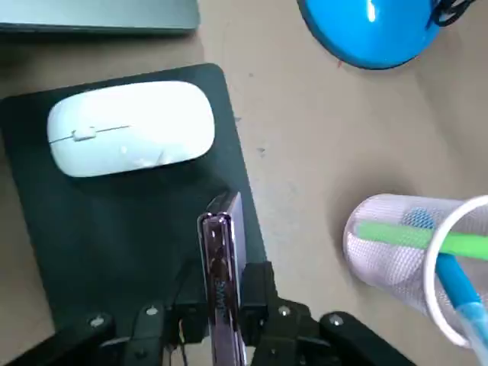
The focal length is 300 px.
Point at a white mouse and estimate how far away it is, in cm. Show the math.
Position in the image: (142, 125)
Edges: (49, 140), (212, 114)
Size in pixels = sqrt((212 - 49)**2 + (140 - 114)**2) = 165 px
Physical size ~ 11.1 cm
Depth = focal length * physical size / size in pixels = 300 * 11.1 / 165 = 20.2 cm
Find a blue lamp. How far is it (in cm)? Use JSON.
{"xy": [377, 34], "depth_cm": 24.6}
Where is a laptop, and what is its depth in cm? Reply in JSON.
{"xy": [149, 17], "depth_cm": 18.9}
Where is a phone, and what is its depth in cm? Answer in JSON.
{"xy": [221, 225], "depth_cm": 11.5}
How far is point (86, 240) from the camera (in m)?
0.21
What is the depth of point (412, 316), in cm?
26.7
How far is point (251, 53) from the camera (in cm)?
23.7
